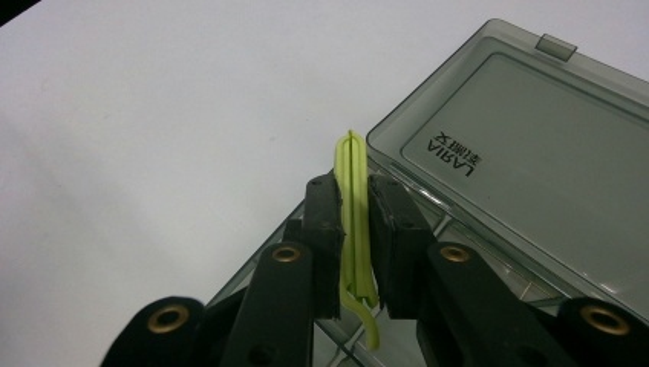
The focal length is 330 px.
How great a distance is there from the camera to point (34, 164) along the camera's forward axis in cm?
21.0

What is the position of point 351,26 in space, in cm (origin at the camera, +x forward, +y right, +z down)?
(22.9, 1.9, -10.8)

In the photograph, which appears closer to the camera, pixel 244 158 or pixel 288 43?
pixel 244 158

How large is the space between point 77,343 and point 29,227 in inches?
3.09

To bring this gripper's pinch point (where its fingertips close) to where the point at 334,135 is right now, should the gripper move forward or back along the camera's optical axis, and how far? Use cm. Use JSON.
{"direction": "forward", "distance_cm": 8.3}

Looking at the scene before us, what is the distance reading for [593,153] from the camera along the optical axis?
170 millimetres

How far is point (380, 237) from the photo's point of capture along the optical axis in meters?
0.079

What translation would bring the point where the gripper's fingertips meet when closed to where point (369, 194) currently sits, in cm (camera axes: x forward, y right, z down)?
(-2.4, 0.3, -0.3)

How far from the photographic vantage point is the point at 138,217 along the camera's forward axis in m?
0.187

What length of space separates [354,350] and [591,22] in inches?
9.66

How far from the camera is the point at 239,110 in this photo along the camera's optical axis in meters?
0.210

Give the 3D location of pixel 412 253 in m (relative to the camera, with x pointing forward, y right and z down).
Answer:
(0.073, 0.019, 0.015)

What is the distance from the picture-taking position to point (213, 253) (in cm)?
17.4

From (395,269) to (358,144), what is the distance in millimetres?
35

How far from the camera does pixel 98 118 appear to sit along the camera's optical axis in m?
0.219

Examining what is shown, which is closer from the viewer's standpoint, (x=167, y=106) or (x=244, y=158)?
(x=244, y=158)

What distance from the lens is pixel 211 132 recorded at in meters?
0.206

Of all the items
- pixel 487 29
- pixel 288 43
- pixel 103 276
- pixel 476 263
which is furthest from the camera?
pixel 288 43

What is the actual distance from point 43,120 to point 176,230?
13.6cm

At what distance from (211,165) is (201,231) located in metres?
0.040

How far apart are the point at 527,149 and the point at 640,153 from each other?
0.053m

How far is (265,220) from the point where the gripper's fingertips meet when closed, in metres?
0.079

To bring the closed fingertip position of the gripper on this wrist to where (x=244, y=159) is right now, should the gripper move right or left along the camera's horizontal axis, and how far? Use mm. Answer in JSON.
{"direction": "left", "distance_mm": 56}

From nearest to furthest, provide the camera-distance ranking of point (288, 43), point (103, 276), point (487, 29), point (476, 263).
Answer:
point (476, 263)
point (103, 276)
point (487, 29)
point (288, 43)

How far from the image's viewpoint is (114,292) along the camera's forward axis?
0.562ft

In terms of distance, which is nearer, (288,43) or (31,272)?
(31,272)

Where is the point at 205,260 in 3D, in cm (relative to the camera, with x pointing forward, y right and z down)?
(17.3, -6.1, 4.1)
